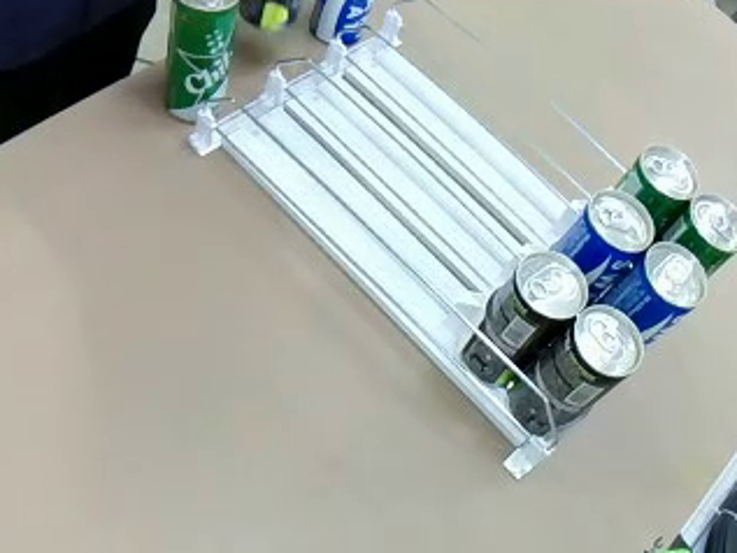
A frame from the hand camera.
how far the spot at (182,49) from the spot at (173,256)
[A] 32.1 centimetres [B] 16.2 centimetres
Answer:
B
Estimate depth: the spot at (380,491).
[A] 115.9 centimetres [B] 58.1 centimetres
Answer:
B
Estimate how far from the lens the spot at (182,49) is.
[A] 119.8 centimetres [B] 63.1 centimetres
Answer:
B
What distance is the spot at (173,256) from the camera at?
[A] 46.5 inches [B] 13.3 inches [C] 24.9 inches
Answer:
C
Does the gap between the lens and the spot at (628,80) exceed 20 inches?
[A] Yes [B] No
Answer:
A
